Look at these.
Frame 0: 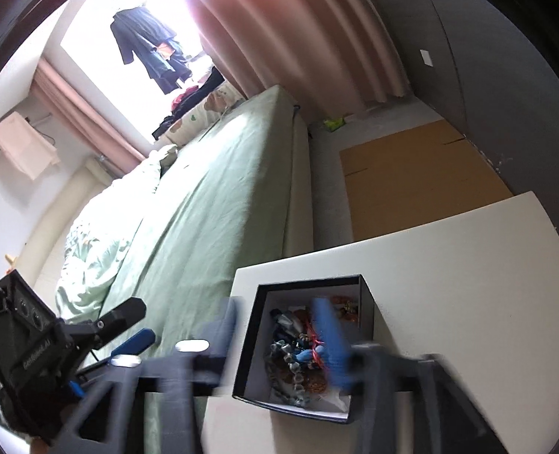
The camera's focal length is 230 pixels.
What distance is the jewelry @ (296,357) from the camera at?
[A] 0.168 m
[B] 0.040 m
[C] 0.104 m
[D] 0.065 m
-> [A]
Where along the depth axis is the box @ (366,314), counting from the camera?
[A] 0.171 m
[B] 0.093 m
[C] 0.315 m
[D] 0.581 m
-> [A]
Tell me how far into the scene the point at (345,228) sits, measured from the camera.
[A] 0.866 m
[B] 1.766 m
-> [A]
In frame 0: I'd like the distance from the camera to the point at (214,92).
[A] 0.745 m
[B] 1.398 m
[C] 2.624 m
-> [B]
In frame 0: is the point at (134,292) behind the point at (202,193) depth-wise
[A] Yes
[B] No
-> [B]
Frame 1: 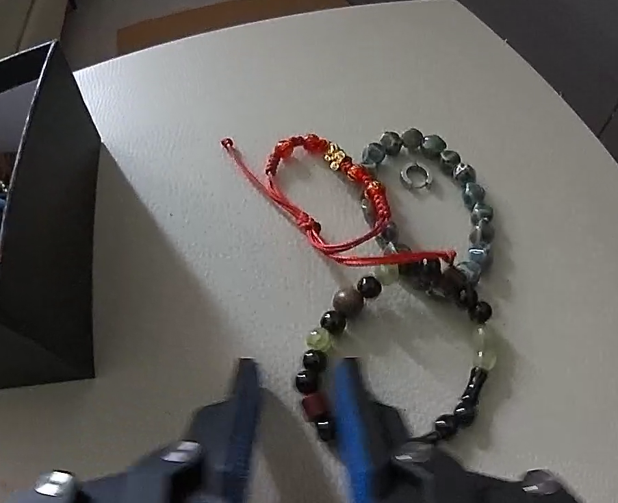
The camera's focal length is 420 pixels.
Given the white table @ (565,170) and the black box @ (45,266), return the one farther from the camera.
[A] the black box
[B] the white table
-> [B]
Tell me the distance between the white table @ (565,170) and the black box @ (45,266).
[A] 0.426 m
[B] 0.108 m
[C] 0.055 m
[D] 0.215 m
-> [D]
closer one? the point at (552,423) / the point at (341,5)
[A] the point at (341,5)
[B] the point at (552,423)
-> [B]
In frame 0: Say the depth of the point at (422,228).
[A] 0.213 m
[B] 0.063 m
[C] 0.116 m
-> [A]
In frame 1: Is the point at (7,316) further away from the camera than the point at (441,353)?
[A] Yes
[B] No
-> [B]
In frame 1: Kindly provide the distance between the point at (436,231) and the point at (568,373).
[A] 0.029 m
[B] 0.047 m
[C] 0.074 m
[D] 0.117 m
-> [C]
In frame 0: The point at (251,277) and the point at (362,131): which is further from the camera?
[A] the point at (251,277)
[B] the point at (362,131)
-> [B]
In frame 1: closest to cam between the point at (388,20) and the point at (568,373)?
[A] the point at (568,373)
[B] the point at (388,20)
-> [A]
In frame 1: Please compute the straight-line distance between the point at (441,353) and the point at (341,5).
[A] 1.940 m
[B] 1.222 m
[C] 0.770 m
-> [B]
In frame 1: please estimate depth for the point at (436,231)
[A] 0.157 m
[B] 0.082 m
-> [A]
